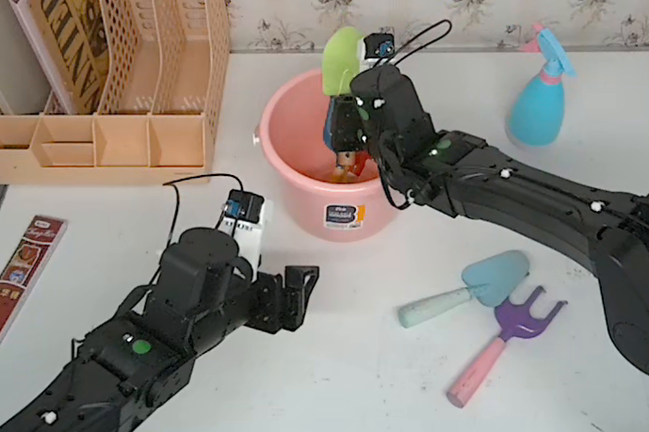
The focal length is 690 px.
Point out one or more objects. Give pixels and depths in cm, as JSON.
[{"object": "beige plastic file organizer", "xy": [158, 23], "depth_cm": 107.9}, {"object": "red brown flat box", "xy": [31, 252], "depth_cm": 95.8}]
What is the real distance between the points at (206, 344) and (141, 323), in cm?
6.7
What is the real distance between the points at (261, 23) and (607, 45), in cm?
63.8
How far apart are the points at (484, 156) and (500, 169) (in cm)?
4.4
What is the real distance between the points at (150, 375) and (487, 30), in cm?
87.3
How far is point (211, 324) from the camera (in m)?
0.660
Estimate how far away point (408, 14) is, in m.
1.218
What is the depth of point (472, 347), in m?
0.890
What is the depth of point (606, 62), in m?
1.253
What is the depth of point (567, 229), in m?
0.566
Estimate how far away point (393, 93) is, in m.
0.700
